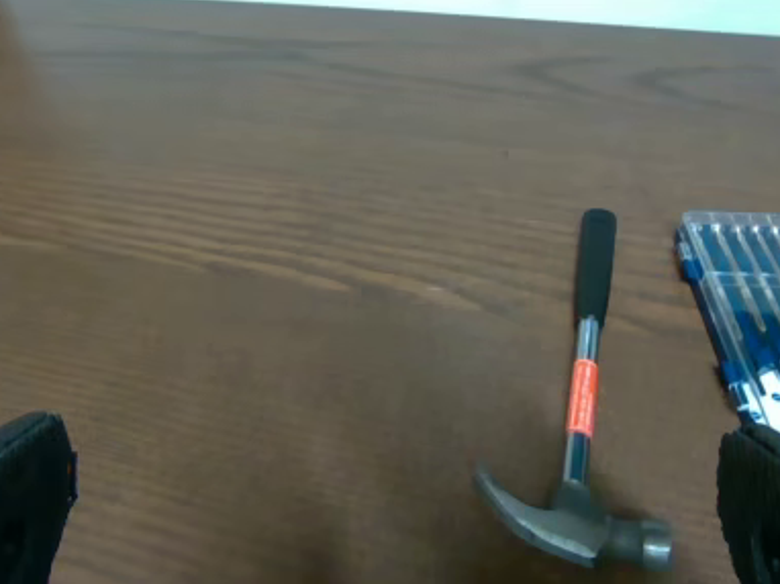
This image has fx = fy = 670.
Depth-wise, along the approach, the hammer at (572, 529) lies in front of the fingers by 76 mm.
The side of the gripper that the hammer at (572, 529) is on is the right.
In the camera picture, the vertical way to aim at the hammer at (572, 529) is down.
